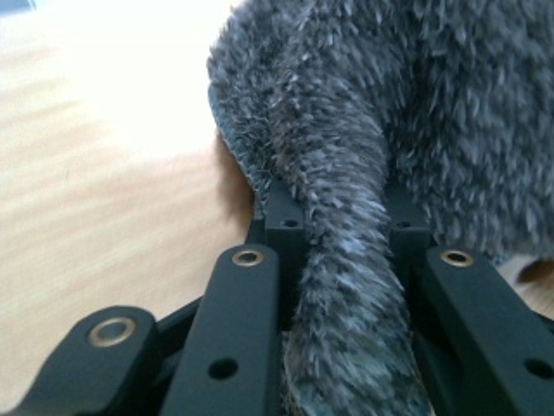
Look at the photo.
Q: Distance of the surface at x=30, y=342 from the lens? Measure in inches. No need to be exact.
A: 7
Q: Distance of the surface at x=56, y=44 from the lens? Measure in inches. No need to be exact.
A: 13
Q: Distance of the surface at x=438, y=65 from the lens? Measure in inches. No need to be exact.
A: 4
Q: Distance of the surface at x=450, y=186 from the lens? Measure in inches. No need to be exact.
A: 5
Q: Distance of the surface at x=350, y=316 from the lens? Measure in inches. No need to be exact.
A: 3
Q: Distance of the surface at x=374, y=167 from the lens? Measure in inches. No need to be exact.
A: 4
